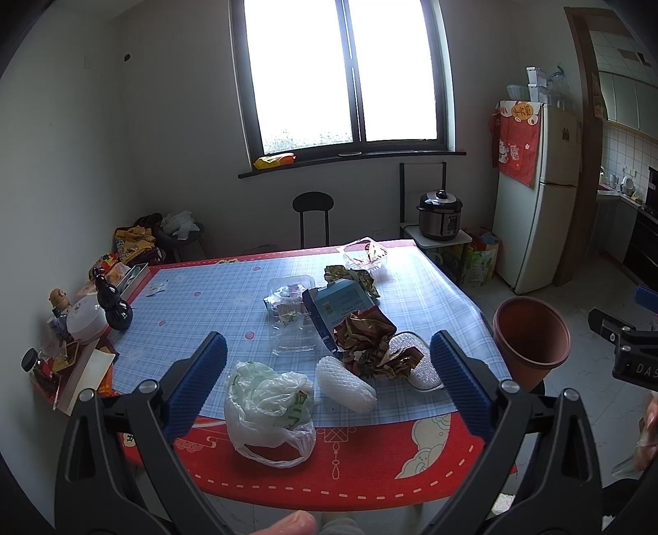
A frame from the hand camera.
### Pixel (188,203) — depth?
150.1 cm

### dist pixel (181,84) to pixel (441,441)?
199.3 cm

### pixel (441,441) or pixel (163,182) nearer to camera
Pixel (441,441)

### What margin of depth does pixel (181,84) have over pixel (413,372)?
67.7 cm

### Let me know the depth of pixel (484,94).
129.6 cm

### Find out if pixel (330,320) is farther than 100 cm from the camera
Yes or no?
No

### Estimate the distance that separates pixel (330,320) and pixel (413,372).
20.5 cm

